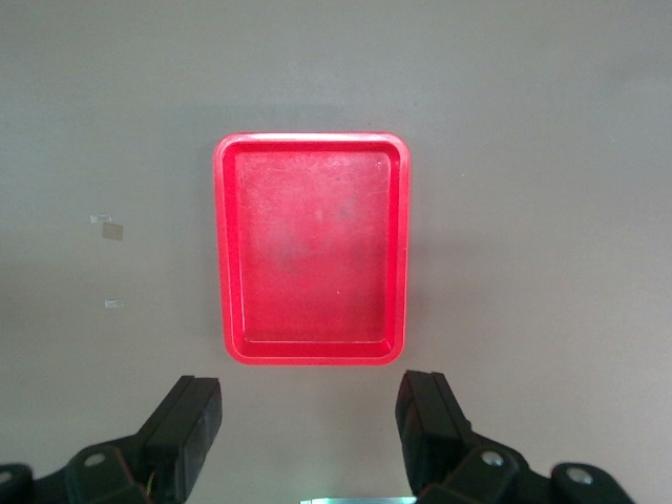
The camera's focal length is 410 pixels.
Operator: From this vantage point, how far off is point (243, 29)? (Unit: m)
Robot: 0.537m
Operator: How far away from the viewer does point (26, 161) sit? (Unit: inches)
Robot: 22.6in
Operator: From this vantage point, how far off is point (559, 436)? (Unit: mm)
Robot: 657mm
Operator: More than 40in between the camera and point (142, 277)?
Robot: Nope
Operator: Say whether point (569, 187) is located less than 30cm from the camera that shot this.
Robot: Nope
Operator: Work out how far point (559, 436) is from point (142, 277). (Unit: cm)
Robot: 70.8cm
